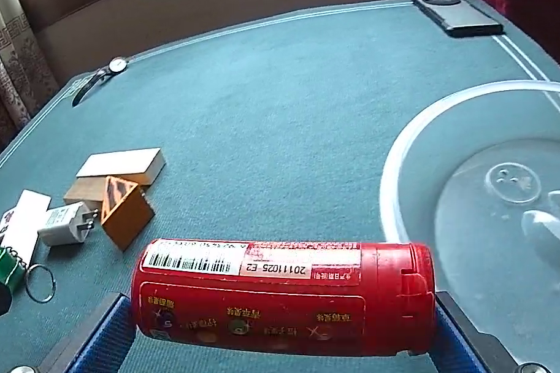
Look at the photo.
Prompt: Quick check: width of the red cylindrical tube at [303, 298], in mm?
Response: approx. 32 mm

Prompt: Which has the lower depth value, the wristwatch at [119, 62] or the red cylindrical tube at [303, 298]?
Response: the red cylindrical tube

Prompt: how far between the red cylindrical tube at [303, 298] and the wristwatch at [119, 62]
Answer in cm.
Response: approx. 61.6 cm

